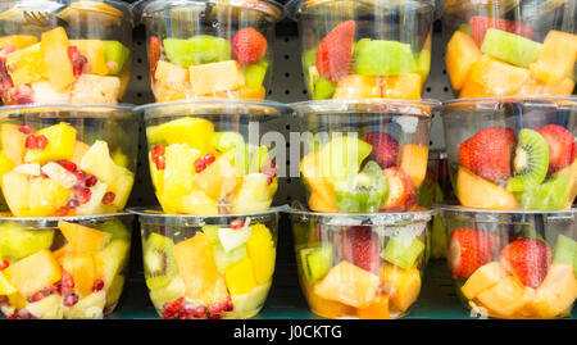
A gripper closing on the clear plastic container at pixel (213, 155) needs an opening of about 10.0 centimeters.
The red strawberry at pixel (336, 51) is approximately 2.8 centimeters in width.
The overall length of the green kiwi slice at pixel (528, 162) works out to 4.7 centimeters.
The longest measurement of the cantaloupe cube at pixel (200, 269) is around 5.3 centimeters.
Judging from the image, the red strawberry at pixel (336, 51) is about 4.9 centimeters long.
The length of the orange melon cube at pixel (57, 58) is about 4.9 centimeters.
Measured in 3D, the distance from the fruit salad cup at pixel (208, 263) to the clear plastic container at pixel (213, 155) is 8.4 centimeters.
